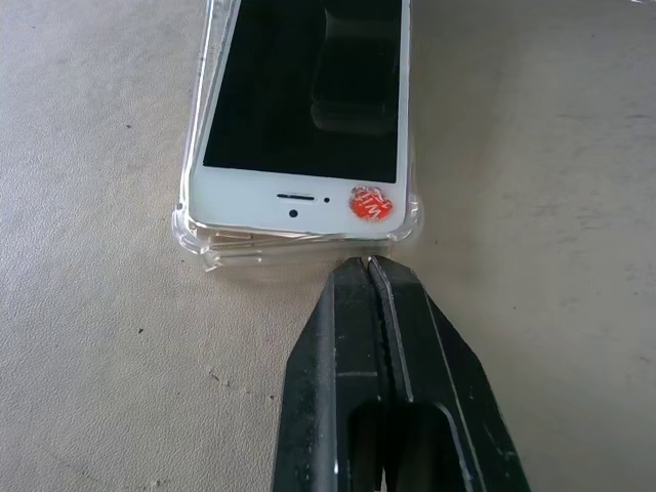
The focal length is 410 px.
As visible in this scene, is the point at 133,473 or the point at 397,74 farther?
the point at 397,74

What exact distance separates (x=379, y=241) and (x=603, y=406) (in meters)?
0.062

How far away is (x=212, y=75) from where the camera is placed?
0.381ft

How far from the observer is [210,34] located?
0.124 meters

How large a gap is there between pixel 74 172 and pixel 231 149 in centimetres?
5.5

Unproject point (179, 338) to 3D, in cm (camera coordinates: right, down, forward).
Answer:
(-3.7, 2.3, 10.1)

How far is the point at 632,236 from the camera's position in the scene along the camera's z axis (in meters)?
0.108

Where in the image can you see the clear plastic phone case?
[189,238]

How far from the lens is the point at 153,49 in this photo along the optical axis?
14.7 centimetres

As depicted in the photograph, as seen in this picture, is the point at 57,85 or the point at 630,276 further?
the point at 57,85

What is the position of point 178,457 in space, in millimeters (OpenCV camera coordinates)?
(-33, 47, 88)

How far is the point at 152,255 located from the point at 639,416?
125 mm

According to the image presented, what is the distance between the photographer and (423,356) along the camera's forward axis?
0.062 m

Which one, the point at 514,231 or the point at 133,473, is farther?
the point at 514,231

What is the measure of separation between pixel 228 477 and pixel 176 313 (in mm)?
41

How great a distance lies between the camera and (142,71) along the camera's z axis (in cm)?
14.2

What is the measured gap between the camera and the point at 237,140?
108mm

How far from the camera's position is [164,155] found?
0.126 meters
